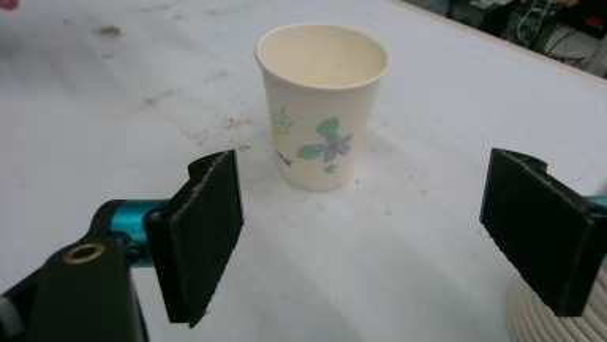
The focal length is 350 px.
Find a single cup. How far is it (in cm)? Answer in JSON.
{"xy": [321, 102], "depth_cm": 16.7}
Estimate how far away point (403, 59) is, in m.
0.36
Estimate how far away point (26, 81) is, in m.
0.28
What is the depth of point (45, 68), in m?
0.29
